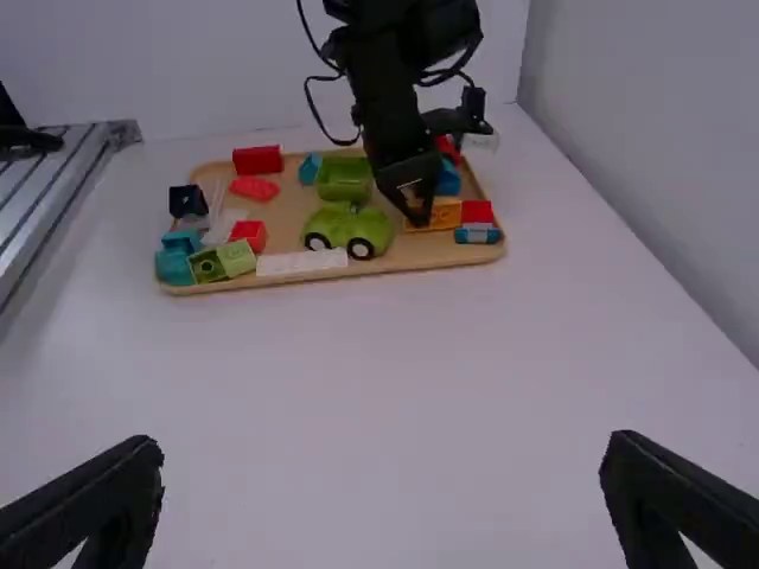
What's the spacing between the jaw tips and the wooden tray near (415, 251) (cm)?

42.1 cm

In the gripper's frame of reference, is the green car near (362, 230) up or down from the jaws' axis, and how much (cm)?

down 8.6 cm

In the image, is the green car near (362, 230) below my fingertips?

no

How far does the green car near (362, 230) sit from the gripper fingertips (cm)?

41.0 cm

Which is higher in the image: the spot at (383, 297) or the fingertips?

the spot at (383, 297)

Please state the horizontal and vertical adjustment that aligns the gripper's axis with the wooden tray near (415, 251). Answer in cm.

right 3.5 cm, then down 11.1 cm

